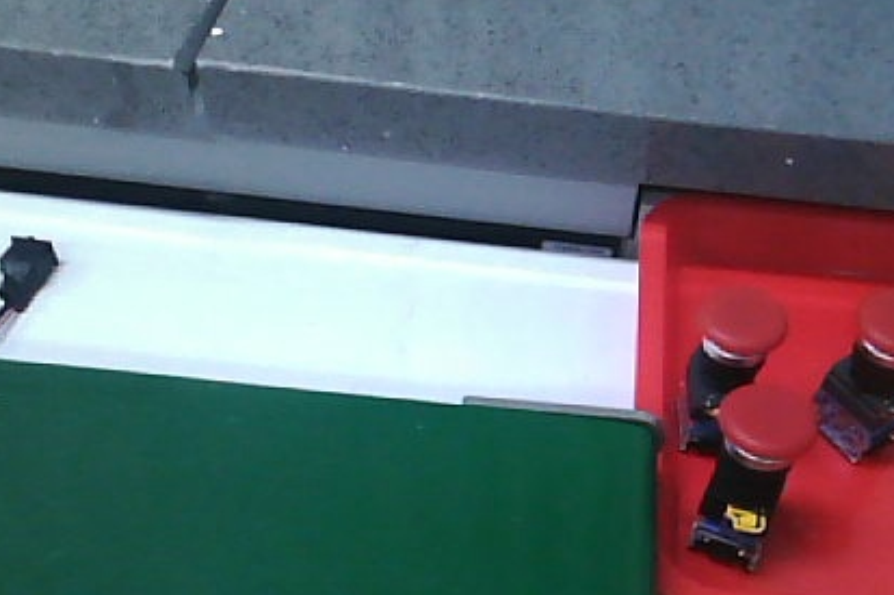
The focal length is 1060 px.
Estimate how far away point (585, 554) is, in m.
0.376
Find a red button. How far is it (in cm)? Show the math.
Location: (767, 418)
Edges: (720, 406), (813, 437)
Size in the image = √((813 − 720)² + (437 − 406)²) = 98 px
Real size ≈ 3.6 cm
Depth = focal length × real size / size in the image = 1060 × 3.6 / 98 = 38.9 cm
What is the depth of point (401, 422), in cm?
40.7
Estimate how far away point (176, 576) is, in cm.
36.1
